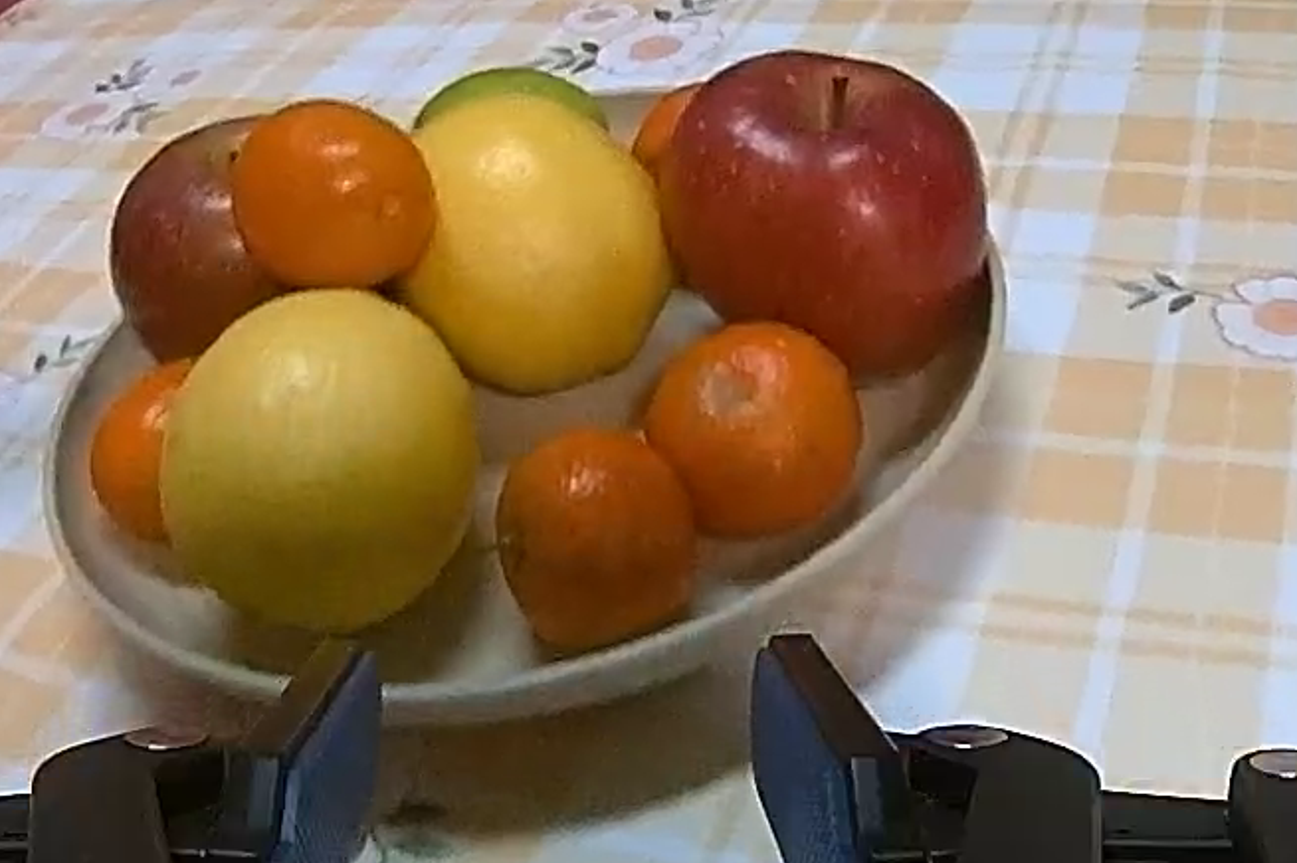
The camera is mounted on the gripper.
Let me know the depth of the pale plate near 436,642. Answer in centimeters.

about 25.9cm

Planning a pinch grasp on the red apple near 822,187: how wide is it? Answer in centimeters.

about 6.4cm

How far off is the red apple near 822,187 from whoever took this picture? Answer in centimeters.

about 25.8cm

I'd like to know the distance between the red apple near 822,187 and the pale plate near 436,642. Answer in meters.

about 0.106m

